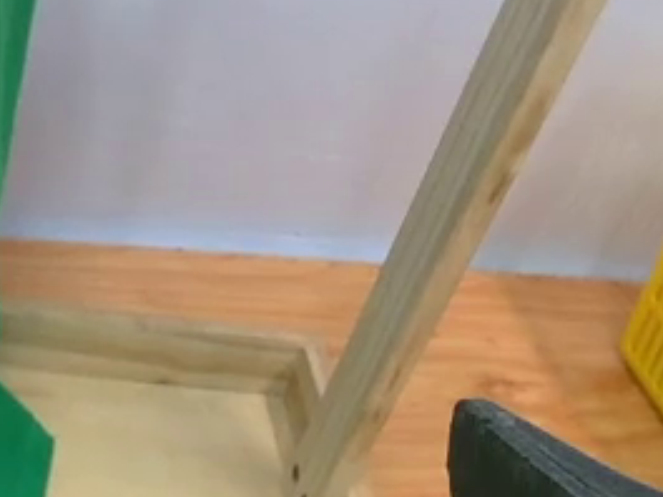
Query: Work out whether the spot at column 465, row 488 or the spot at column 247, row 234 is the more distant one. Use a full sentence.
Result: Measured from the camera, the farther of the spot at column 465, row 488 and the spot at column 247, row 234 is the spot at column 247, row 234.
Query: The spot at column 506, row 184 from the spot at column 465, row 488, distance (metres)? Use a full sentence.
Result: A string stretched from the spot at column 506, row 184 to the spot at column 465, row 488 would measure 0.320 m.
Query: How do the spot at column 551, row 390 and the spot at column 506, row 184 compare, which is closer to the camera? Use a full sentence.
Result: The nearer to the camera, of the spot at column 551, row 390 and the spot at column 506, row 184, is the spot at column 506, row 184.
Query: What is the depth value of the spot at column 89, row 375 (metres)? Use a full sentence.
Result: The distance between the camera and the spot at column 89, row 375 comes out to 0.627 m.
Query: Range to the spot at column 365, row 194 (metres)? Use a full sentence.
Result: The depth of the spot at column 365, row 194 is 0.853 m.
